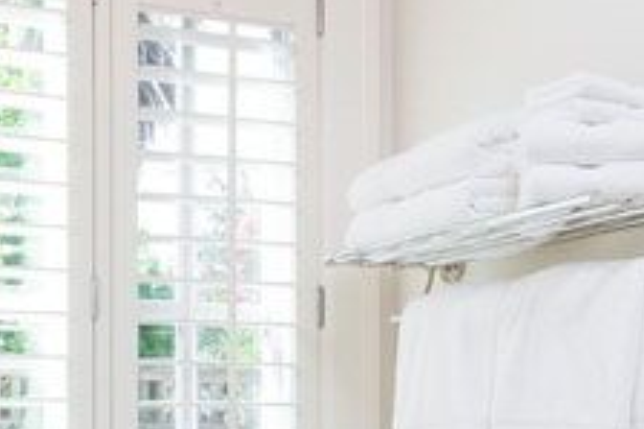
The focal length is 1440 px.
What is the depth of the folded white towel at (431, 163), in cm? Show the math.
Opposite edges: (350, 187), (515, 141)
Actual span ≈ 28.0 cm
Span in pixels = sqrt((515 - 350)^2 + (187 - 141)^2) = 171 px
Distance = focal length * actual span / span in pixels = 1440 * 28.0 / 171 = 235.8 cm
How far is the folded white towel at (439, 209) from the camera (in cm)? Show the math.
Opposite edges: (345, 235), (514, 192)
Actual span ≈ 28.6 cm
Span in pixels = sqrt((514 - 345)^2 + (235 - 192)^2) = 174 px
Distance = focal length * actual span / span in pixels = 1440 * 28.6 / 174 = 236.7 cm
